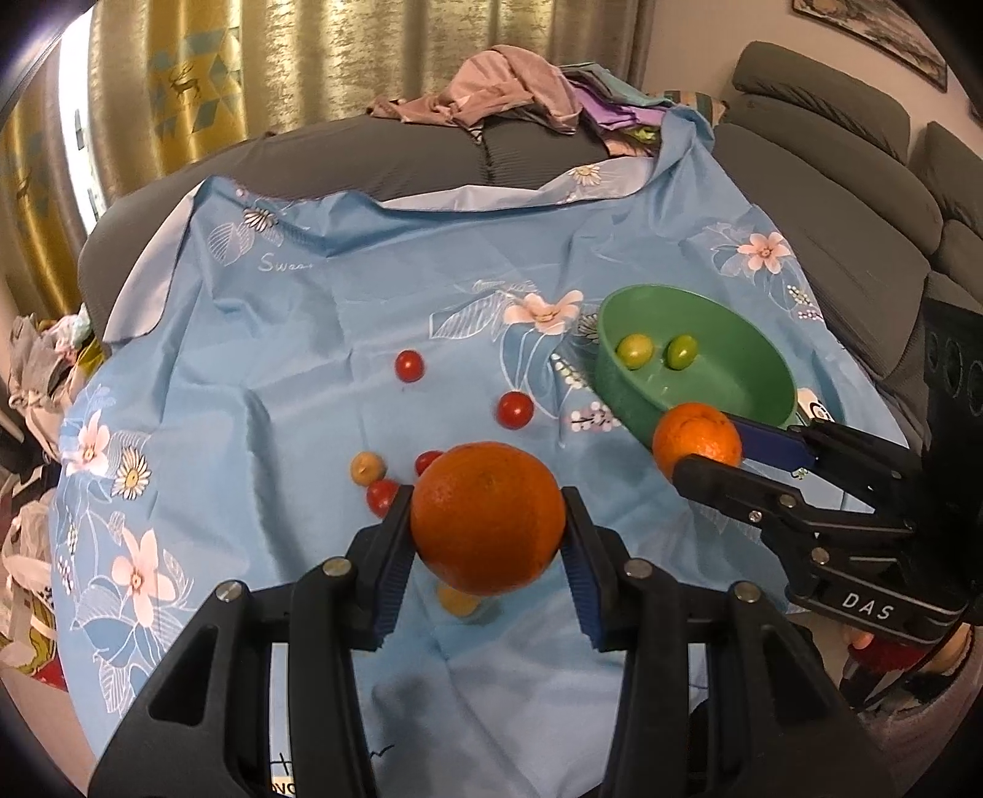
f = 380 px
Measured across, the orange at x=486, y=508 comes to 4.1 cm.
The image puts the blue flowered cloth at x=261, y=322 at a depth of 37.8 cm.
